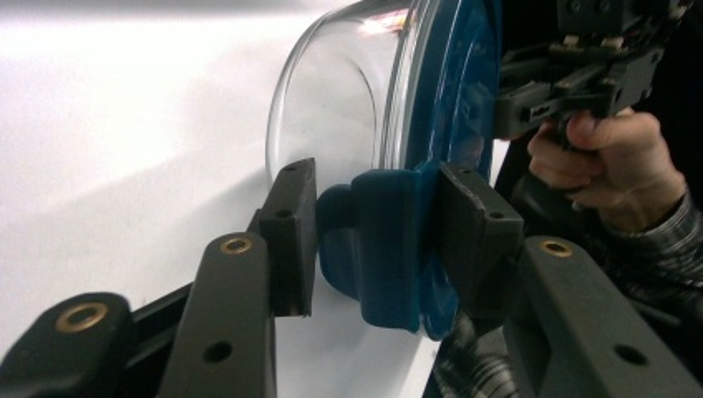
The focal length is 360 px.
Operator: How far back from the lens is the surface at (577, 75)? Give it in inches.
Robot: 8.1 inches
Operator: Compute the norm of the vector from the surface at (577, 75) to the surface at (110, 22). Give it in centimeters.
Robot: 25.4 centimeters
